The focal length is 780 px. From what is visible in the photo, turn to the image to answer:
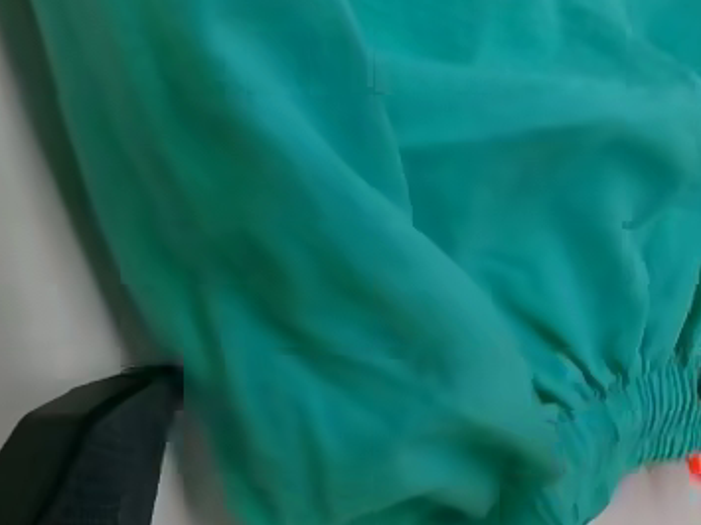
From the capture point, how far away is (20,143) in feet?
0.325

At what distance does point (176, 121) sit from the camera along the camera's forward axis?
84 millimetres

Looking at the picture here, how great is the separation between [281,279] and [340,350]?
0.038ft

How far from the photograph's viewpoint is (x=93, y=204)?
0.330 ft

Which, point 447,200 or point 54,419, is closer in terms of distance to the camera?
point 54,419

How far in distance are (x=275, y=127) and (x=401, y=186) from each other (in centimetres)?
2.2

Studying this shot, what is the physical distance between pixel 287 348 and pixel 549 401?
6.7 cm

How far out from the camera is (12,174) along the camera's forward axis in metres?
0.098

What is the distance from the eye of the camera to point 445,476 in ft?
0.343

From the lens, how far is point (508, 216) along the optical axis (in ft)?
0.425

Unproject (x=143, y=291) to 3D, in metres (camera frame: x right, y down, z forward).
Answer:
(-0.025, 0.004, 0.094)

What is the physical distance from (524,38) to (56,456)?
104 millimetres

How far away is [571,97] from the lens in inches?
4.81

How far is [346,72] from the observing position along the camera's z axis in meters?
0.092

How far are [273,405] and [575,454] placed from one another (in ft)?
0.236

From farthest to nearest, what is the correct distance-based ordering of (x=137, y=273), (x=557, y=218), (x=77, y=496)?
(x=557, y=218) → (x=137, y=273) → (x=77, y=496)

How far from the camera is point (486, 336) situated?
0.100 metres

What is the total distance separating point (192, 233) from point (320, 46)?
26 mm

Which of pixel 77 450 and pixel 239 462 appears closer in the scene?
pixel 77 450

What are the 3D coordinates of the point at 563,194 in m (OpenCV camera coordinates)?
(0.036, -0.011, 0.133)

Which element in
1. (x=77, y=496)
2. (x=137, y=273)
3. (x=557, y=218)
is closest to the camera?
(x=77, y=496)

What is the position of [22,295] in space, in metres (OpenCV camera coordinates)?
(-0.041, 0.004, 0.099)
